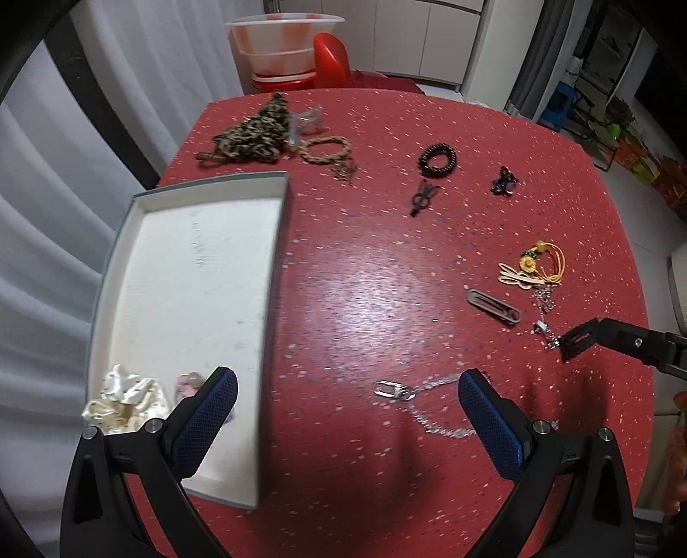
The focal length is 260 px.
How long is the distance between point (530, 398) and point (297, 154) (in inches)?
14.41

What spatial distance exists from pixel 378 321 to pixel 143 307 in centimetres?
24.1

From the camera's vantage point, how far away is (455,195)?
10.35 inches

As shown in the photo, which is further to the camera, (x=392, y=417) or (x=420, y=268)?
(x=420, y=268)

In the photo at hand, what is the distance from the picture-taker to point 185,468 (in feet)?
0.20

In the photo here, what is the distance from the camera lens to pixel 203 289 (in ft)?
0.74

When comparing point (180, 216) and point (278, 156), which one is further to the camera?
point (278, 156)

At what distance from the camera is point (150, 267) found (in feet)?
0.78

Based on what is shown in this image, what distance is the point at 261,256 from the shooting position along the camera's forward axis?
9.35 inches

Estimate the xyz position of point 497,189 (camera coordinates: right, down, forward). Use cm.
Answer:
(18.2, -12.5, 26.4)

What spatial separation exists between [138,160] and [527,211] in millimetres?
799

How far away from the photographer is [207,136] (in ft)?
1.05

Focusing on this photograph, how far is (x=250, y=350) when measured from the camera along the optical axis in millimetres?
209

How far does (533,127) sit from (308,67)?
2.883 feet

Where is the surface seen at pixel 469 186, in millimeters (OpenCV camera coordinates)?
(146, -125, 269)

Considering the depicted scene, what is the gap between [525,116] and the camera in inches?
41.50

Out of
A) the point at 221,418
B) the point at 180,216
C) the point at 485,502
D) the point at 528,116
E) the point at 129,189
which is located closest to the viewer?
the point at 221,418
